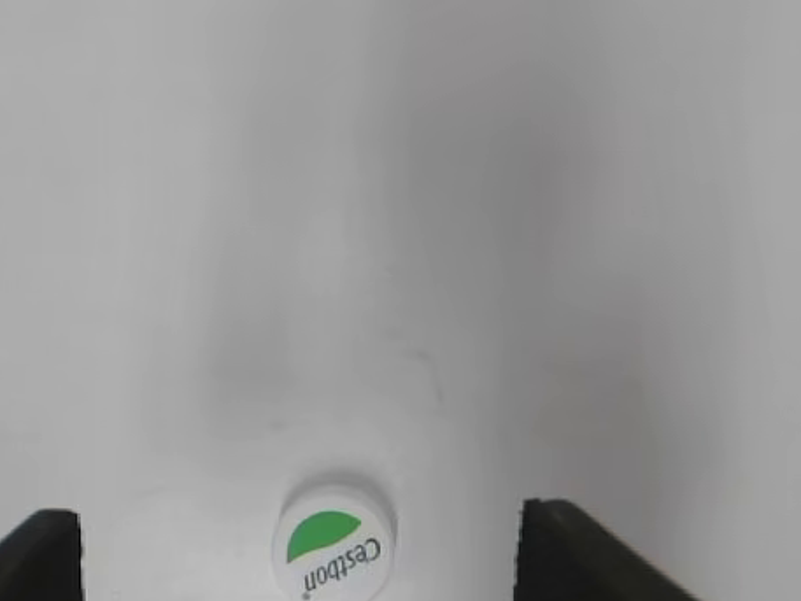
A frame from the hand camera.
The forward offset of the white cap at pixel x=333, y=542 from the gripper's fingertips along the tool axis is 6.8 centimetres.
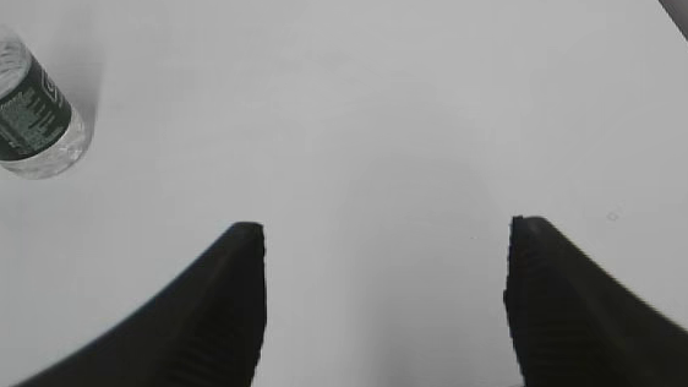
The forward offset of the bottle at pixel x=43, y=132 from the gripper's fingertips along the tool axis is 23.9 centimetres.
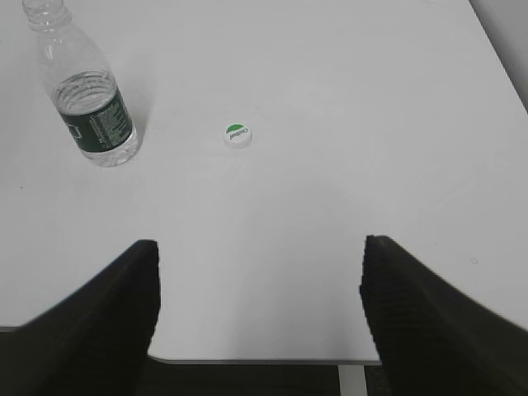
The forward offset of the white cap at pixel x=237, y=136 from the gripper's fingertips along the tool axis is 31.4 centimetres.
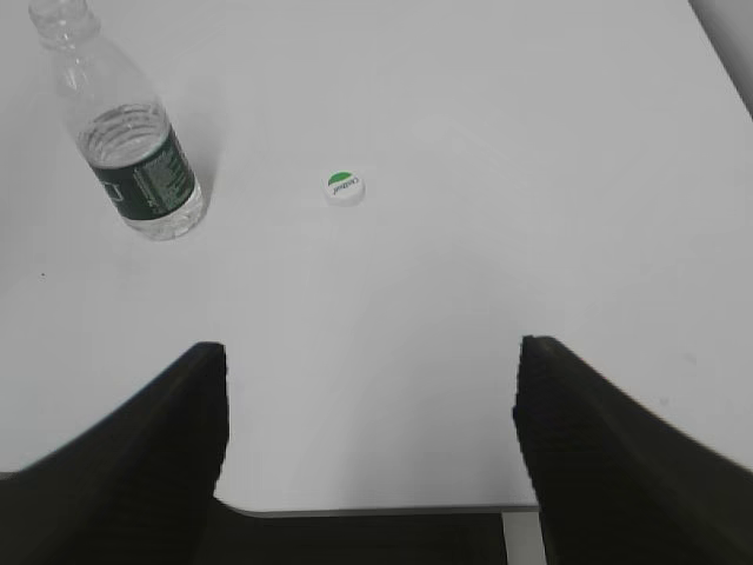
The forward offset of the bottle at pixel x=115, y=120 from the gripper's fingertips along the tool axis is 24.6 centimetres.
